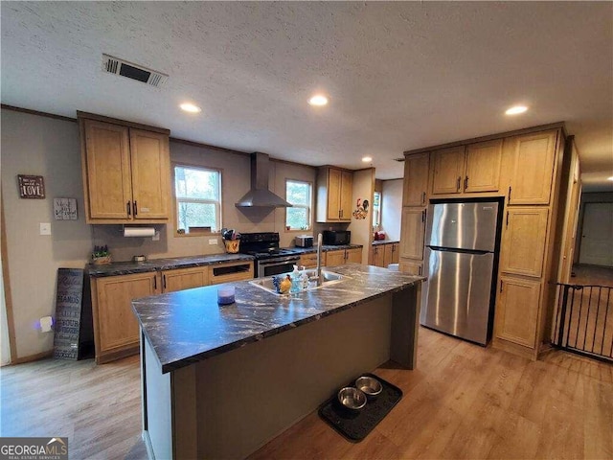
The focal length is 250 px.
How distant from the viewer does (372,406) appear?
1.97 metres

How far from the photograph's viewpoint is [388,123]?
101 inches

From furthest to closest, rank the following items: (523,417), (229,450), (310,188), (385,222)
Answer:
(385,222), (310,188), (523,417), (229,450)

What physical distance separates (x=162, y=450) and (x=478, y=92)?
300 centimetres

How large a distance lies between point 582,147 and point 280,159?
13.6 feet

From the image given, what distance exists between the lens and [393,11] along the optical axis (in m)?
1.16

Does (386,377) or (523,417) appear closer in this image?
(523,417)

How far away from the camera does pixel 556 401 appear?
2061 millimetres

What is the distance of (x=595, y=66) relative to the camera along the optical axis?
1525 mm

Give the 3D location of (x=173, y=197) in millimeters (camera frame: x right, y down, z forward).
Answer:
(-1770, -428, 3367)

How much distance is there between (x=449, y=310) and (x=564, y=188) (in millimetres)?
1846

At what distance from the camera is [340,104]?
2156 millimetres

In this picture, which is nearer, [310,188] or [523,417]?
[523,417]

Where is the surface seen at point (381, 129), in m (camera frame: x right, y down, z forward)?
(0.82, -1.10, 2.77)

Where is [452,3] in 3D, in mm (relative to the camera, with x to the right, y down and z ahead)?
(643, -997, 1111)

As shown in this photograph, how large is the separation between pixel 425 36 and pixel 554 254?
9.70 feet

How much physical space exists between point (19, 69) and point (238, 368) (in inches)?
95.6

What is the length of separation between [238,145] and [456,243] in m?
3.11

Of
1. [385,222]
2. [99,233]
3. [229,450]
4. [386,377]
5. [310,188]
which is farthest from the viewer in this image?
[385,222]

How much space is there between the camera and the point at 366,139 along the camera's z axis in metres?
3.14

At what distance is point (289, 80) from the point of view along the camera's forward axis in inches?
69.8

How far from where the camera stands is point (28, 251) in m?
2.47

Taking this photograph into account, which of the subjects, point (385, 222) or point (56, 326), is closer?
point (56, 326)
